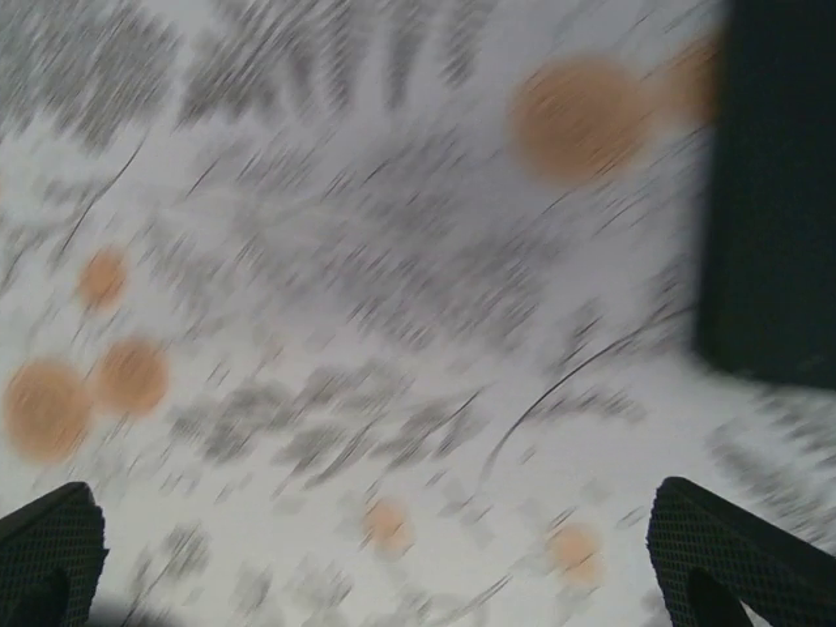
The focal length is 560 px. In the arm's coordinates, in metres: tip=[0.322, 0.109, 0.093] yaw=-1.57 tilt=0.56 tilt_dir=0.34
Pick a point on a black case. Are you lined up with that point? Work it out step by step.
Black case: at (811, 271)
Going straight down, the gripper lands at: (439, 447)
Offset right in the image ≈ 0.105 m
Offset up in the image ≈ 0.051 m
Image right, in the arm's axes = (cos(yaw), sin(yaw)) = (cos(-1.57), sin(-1.57)) = (0.001, -1.000)
Image up, in the arm's axes = (-sin(yaw), cos(yaw)) = (1.000, 0.001)
Move = offset right × image right + offset up × image up = 0.105 × (0.001, -1.000) + 0.051 × (1.000, 0.001) = (0.051, -0.105) m
Goal = tip + move = (0.322, 0.109) + (0.051, -0.105) = (0.373, 0.004) m
Length of the move = √(0.051² + (-0.105)²) = 0.117 m
Lined up (within 0.02 m)? 0.117 ≥ 0.02, so no
